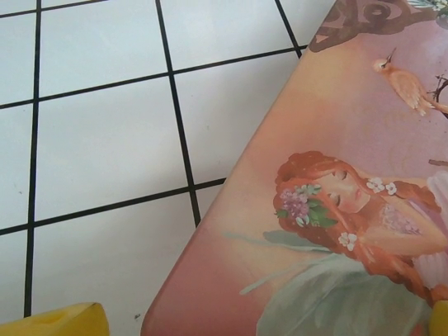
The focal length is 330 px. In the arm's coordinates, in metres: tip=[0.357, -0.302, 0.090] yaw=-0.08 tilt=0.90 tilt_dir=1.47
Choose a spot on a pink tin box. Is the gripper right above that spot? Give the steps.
Pink tin box: at (355, 207)
Where the gripper would land: (267, 318)
Gap right in the picture ≈ 0.029 m
Gap up in the picture ≈ 0.034 m
Picture right, in the arm's axes = (cos(yaw), sin(yaw)) = (cos(-0.08), sin(-0.08)) = (0.997, -0.080)
Picture up, in the arm's axes = (-sin(yaw), cos(yaw)) = (0.080, 0.997)
Move = gap right * picture right + gap up * picture up = 0.029 * (0.997, -0.080) + 0.034 * (0.080, 0.997) = (0.032, 0.032) m
Goal = tip + move = (0.357, -0.302) + (0.032, 0.032) = (0.389, -0.270) m
Length of the move = sqrt(0.032^2 + 0.032^2) = 0.045 m
Lined up (within 0.02 m)? 0.045 >= 0.02, so no
